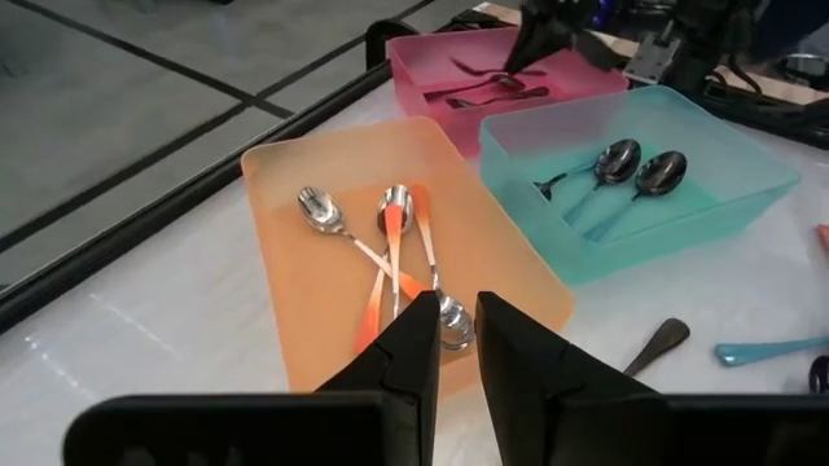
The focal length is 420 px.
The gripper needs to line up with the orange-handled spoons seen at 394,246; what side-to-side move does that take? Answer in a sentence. Centering the tool tip on the orange-handled spoons seen at 394,246 calls for a sideways translation of 3.3 centimeters to the left.
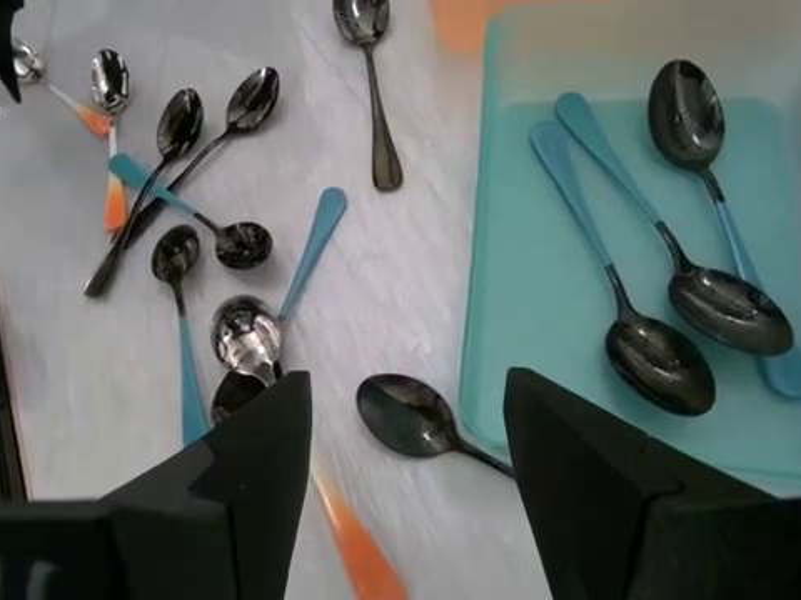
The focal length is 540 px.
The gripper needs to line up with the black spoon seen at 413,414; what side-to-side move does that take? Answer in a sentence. Centering the tool tip on the black spoon seen at 413,414 calls for a sideways translation of 2.1 centimeters to the right.
